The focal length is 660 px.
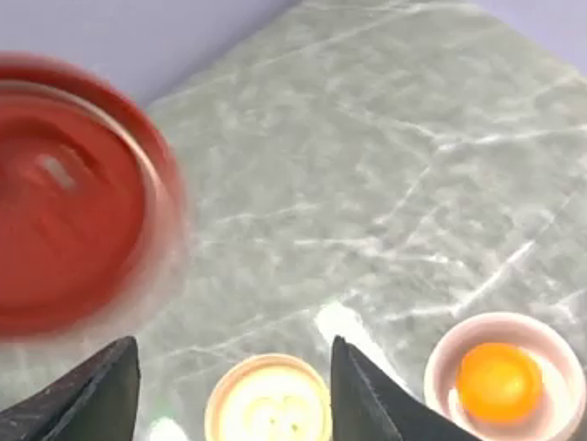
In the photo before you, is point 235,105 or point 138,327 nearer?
point 138,327

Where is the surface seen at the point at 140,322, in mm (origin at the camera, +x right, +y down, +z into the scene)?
(-163, 108, 683)

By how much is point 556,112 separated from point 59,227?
0.567 metres

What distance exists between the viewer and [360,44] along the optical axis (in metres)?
0.809

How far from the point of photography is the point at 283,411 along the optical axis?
22.70 inches

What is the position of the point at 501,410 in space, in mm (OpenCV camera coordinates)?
(157, 144, 493)

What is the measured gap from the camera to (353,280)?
638mm

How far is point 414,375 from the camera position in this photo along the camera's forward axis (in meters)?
0.569

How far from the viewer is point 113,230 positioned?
24.8 centimetres

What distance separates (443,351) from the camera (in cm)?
52.3

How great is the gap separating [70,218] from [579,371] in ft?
1.281

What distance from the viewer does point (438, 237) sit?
637mm

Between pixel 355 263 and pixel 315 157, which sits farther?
pixel 315 157

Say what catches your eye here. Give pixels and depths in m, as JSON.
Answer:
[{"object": "cream lid", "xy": [273, 420], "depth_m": 0.575}, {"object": "round red lid", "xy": [2, 193], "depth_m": 0.238}]

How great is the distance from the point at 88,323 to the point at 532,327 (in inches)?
15.20

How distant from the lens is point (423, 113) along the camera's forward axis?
72.3cm

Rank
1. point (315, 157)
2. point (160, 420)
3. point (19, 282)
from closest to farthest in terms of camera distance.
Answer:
point (19, 282), point (160, 420), point (315, 157)

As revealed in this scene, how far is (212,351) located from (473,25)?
0.469 meters
